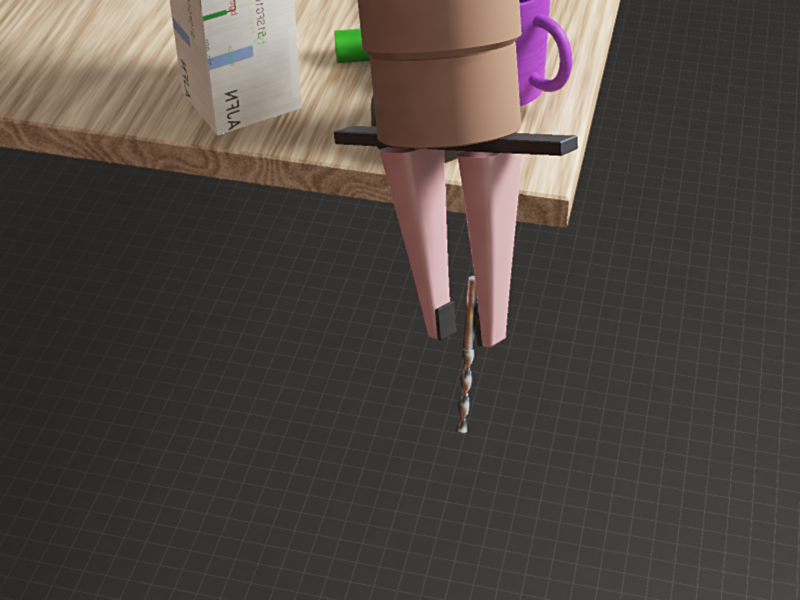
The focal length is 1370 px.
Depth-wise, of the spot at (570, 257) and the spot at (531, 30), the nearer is the spot at (531, 30).
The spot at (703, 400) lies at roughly 1.89 m from the camera.
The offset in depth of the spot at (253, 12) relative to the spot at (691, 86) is -1.44 m.
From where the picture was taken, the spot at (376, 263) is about 2.11 m away.
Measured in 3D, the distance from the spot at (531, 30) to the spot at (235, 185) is 1.26 m.
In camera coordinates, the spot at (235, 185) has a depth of 2.25 m.
